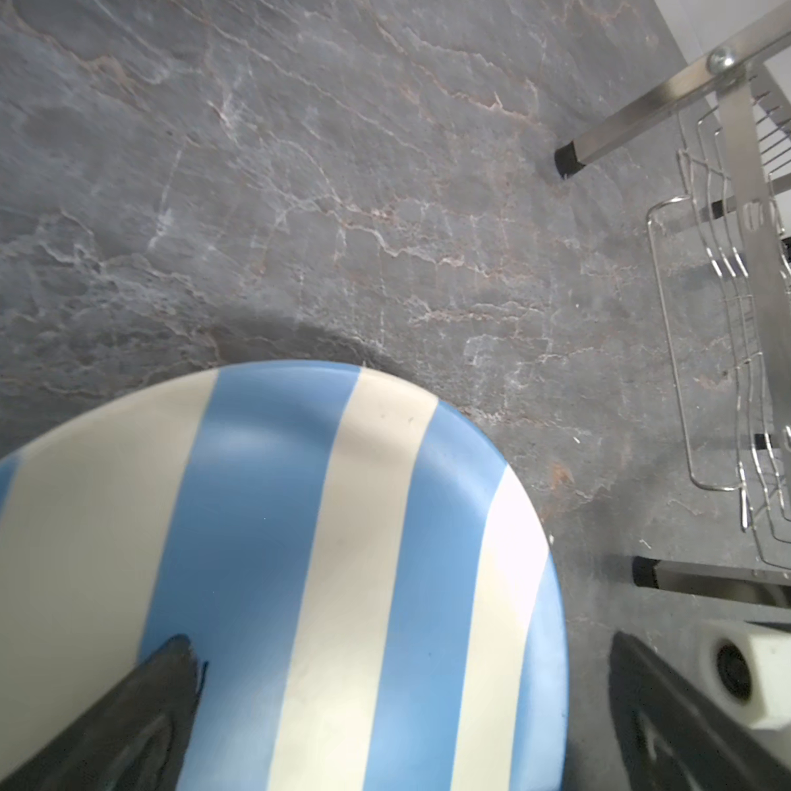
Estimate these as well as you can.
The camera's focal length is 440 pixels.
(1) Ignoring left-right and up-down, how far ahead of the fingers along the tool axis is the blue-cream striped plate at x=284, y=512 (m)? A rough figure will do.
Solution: The blue-cream striped plate at x=284, y=512 is 0.04 m ahead.
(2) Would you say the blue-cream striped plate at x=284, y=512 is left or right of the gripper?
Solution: That's left.
